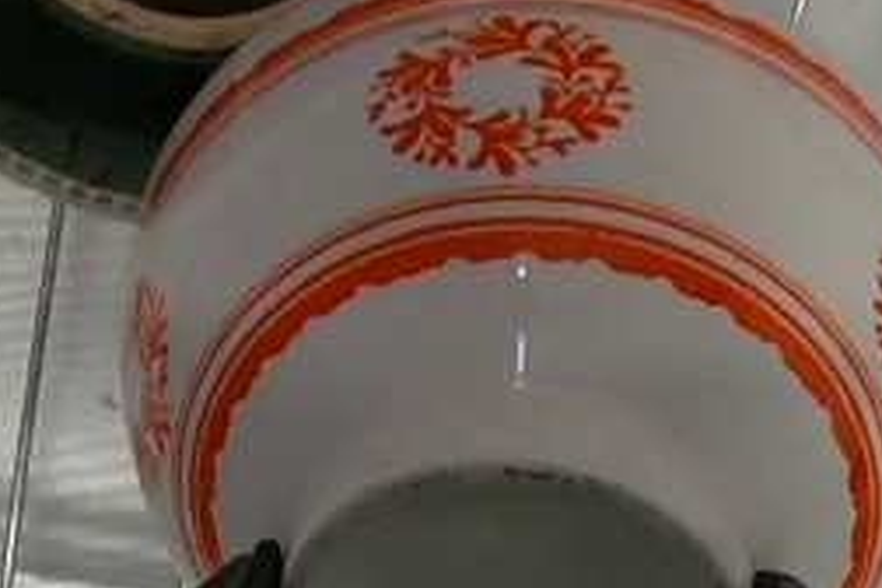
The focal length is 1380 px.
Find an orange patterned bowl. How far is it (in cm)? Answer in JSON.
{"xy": [544, 295], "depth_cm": 12.9}
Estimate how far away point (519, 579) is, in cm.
12.9
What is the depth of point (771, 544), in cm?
14.0
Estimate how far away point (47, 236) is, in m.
0.25
